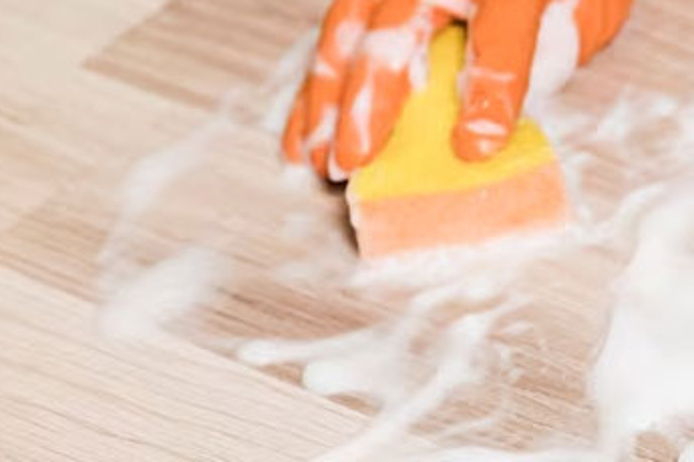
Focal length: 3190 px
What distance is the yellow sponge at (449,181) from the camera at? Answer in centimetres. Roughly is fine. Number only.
107

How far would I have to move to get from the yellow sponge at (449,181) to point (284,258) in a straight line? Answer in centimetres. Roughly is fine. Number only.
6

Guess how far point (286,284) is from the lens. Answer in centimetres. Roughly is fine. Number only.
107

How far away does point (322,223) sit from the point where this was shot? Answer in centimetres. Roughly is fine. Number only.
109

